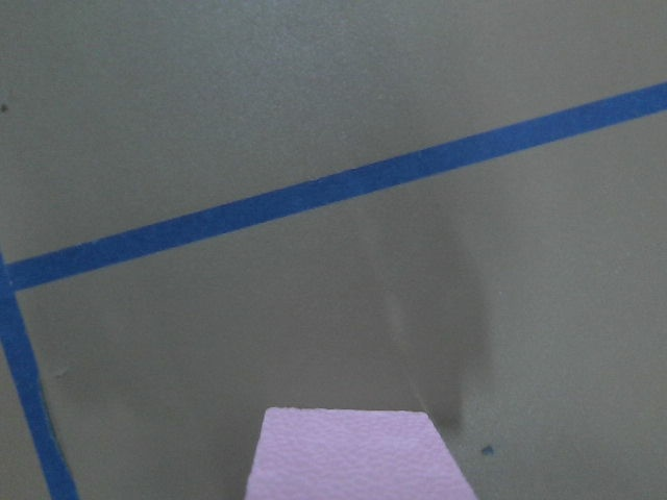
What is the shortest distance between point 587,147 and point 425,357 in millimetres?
100

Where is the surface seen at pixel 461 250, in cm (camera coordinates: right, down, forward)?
(4.8, 0.1, 18.1)

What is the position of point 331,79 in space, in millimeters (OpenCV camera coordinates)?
(-1, -61, 174)

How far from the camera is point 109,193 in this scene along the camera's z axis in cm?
17.3

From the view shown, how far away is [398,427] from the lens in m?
0.158

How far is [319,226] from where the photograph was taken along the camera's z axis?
17.8 centimetres

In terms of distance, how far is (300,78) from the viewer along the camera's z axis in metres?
0.174

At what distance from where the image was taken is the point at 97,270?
0.174 meters

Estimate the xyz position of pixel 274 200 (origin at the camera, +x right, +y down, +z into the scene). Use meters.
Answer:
(-0.022, -0.017, 0.176)

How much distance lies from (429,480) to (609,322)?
0.104 m

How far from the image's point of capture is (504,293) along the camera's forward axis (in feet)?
0.602

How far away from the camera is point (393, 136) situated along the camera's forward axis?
0.177 m

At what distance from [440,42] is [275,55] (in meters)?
0.060

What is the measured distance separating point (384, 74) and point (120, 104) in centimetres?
9.5

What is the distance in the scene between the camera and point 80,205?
0.172 meters

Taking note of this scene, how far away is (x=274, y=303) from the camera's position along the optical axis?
0.586 ft

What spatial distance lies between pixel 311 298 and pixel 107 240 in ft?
0.251

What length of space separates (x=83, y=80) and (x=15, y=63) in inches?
0.96
